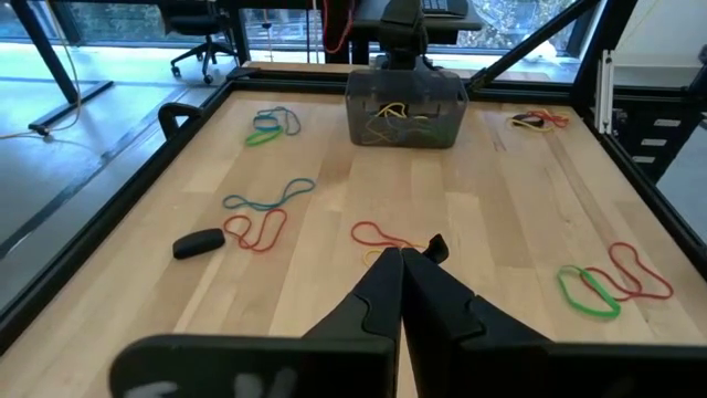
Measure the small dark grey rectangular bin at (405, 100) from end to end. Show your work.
True size ≈ 18.2 cm
Edges: (347, 108), (464, 110)
Size in pixels = √((464 − 347)² + (110 − 108)²) = 117 px
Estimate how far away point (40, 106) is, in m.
2.623
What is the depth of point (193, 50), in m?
3.031
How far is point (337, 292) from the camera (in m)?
0.384
